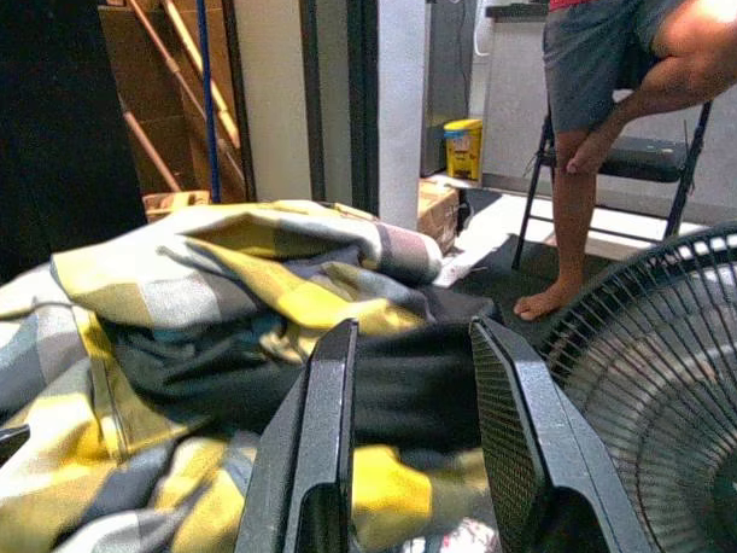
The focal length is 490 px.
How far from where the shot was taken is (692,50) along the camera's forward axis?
0.90 meters

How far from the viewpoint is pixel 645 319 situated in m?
0.34

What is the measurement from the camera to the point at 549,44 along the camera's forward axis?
119.1cm

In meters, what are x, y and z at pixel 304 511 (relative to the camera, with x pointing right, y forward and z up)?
(-0.009, 0.067, -0.032)

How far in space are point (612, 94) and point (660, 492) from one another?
107.8cm

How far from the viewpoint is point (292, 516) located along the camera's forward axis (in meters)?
0.07

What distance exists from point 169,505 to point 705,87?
1.10m

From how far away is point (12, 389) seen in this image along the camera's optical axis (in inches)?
10.25

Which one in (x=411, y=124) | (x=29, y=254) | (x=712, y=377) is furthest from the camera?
(x=411, y=124)

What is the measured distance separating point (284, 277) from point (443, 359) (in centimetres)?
10.5

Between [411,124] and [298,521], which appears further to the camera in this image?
[411,124]

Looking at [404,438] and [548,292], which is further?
[548,292]

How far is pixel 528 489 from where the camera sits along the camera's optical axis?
0.07 meters

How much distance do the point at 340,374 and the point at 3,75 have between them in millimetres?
412

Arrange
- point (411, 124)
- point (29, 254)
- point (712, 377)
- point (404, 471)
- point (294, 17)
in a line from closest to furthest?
1. point (404, 471)
2. point (712, 377)
3. point (29, 254)
4. point (294, 17)
5. point (411, 124)

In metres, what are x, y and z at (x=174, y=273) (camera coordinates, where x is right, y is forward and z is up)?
(-0.110, 0.275, 0.002)

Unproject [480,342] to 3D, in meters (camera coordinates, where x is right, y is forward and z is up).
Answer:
(0.024, 0.108, -0.014)

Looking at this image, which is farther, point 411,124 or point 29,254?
point 411,124

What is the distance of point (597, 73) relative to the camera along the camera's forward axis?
1.13m

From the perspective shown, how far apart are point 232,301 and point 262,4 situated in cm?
93.1

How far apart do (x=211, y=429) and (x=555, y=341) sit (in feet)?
0.83

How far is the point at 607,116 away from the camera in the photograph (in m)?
1.17

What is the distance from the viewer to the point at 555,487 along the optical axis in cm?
6.8
